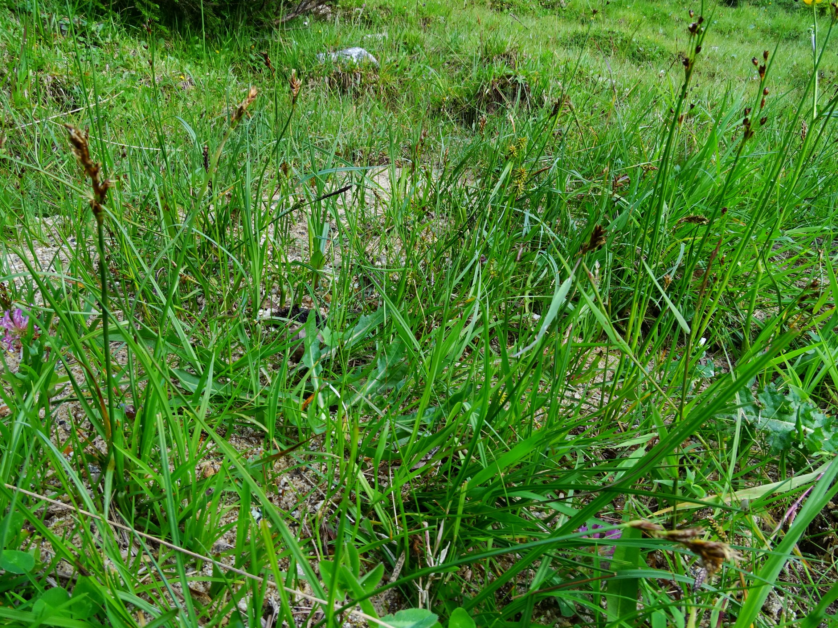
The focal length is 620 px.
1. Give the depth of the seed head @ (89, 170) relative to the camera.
212 mm.
